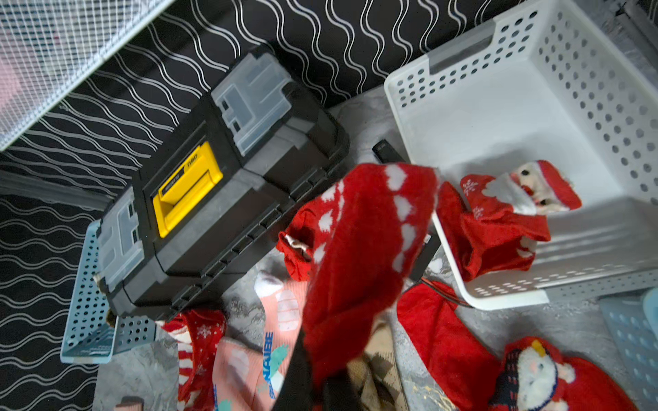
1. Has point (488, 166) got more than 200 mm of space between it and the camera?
Yes
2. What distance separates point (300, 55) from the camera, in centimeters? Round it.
The camera is separated from point (300, 55) by 39 cm.
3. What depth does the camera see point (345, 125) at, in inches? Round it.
The distance from the camera to point (345, 125) is 17 in.
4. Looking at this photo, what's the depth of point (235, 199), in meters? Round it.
From the lens, point (235, 199) is about 0.28 m away.
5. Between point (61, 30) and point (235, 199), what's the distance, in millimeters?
Going straight from point (61, 30) to point (235, 199) covers 200 mm.
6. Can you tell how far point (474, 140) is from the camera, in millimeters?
In camera coordinates, point (474, 140) has a depth of 337 mm.
